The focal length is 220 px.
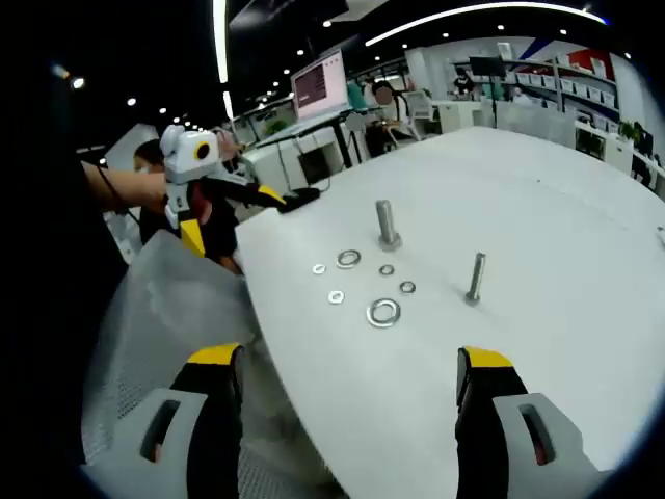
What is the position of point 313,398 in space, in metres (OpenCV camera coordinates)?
(-0.024, 0.130, 0.166)

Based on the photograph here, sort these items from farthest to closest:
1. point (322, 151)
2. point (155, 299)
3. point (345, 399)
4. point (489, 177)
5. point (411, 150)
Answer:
point (322, 151) > point (411, 150) > point (489, 177) > point (155, 299) > point (345, 399)

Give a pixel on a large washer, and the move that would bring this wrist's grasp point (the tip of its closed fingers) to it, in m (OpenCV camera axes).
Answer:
[384,312], offset (0.042, -0.001, 0.095)

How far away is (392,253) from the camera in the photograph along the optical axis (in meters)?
0.290

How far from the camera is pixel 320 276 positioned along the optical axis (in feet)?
0.970

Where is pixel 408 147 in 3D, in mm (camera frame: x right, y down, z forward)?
(243, -378, 689)

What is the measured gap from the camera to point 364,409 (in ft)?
0.487

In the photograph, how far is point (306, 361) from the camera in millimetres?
200

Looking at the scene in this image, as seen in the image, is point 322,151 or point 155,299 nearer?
point 155,299

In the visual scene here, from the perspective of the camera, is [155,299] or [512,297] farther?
[155,299]

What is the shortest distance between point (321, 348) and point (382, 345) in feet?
0.202

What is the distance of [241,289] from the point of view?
340 mm

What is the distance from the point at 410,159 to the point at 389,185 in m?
0.190

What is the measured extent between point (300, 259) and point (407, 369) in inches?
9.06

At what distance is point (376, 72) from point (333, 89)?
4.199 metres

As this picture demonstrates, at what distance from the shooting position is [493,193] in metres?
0.331

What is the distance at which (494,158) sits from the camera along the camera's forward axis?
45.8 centimetres

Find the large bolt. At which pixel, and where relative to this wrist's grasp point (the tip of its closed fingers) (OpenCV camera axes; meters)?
[389, 225], offset (0.058, -0.099, 0.150)

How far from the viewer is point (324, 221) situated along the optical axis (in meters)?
0.411
